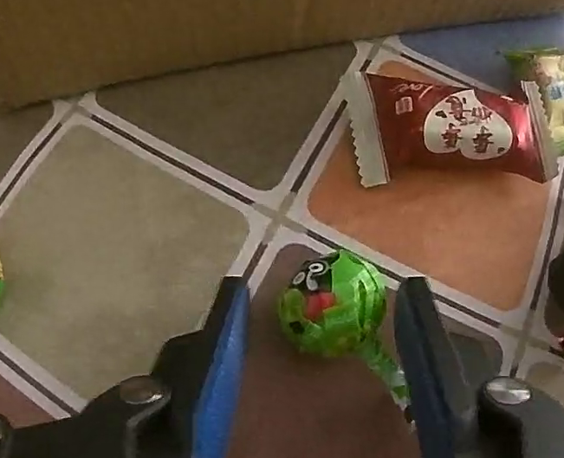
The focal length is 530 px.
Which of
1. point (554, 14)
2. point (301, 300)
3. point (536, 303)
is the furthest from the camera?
point (554, 14)

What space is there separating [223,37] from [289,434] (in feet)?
0.367

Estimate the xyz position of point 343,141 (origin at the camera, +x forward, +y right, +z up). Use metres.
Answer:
(0.158, 0.018, 0.026)

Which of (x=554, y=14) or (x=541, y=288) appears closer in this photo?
(x=541, y=288)

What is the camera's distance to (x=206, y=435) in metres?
0.081

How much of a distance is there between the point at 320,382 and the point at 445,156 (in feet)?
0.229

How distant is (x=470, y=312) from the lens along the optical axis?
0.452 feet

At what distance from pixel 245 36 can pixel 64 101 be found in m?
0.062

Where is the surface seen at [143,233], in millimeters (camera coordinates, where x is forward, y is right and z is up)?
(143, -38, -2)

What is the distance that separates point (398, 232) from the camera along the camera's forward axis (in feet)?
0.480

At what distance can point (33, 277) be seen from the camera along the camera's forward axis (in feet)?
0.444

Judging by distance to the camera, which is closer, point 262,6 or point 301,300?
point 301,300

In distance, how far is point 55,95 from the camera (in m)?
0.152

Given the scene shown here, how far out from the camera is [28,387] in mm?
124

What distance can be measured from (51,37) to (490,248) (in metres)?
0.137

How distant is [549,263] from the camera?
0.132m

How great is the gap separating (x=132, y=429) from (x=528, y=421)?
0.059 metres

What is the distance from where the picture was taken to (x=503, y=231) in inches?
5.81

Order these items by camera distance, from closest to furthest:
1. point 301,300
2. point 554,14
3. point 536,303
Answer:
1. point 301,300
2. point 536,303
3. point 554,14

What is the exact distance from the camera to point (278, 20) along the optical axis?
150 millimetres

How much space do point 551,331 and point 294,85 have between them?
0.356 feet

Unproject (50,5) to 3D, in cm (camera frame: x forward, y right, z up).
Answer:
(11.8, -6.0, 5.5)

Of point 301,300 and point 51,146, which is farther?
point 51,146
